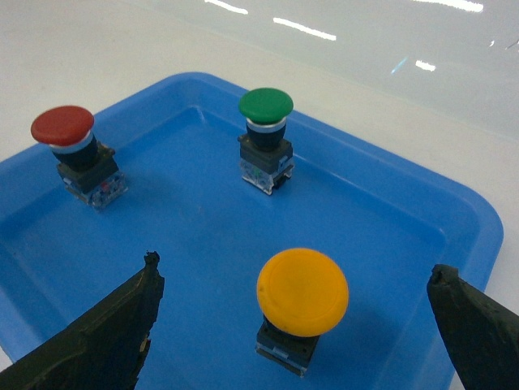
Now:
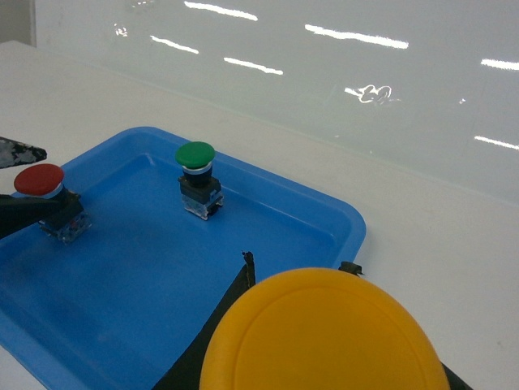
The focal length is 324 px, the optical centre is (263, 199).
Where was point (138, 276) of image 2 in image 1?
[181, 262]
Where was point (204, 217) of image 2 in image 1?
[268, 191]
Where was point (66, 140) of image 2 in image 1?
[105, 86]
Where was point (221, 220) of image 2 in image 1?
[289, 197]
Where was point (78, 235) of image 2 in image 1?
[110, 201]
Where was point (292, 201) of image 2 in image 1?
[387, 179]
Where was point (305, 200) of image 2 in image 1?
[407, 179]
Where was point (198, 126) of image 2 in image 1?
[258, 77]
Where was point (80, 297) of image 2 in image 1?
[108, 284]
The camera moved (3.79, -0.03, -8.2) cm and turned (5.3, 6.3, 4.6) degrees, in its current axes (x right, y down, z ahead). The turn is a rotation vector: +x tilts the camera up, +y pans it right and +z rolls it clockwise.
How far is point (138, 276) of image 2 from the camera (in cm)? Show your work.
Same point in image 1: (181, 262)
Lens distortion: small
With the camera's turn undone = (181, 262) rotated by (-5.3, -6.3, -4.6) degrees = (146, 305)
Disparity in y = 305 − 276 = 29 px
Pixels from centre = 305 − 199 = 106 px
Depth = (focal length × move down − pixels from centre × move ahead) ÷ disparity = (324 × (-0.03) − 106 × (-8.2)) ÷ 29 = (-9.72 − (-869.2)) ÷ 29 = 859.48 ÷ 29 = 29.6 cm
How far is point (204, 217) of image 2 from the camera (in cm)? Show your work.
Same point in image 1: (268, 191)
Lens distortion: small
With the camera's turn undone = (268, 191) rotated by (-5.3, -6.3, -4.6) degrees = (233, 222)
Disparity in x = 233 − 204 = 29 px
Pixels from centre = 233 − 263 = -30 px
Depth = (focal length × move right − pixels from centre × move ahead) ÷ disparity = (324 × 3.79 − (-30) × (-8.2)) ÷ 29 = (1227.96 − 246) ÷ 29 = 981.96 ÷ 29 = 33.9 cm
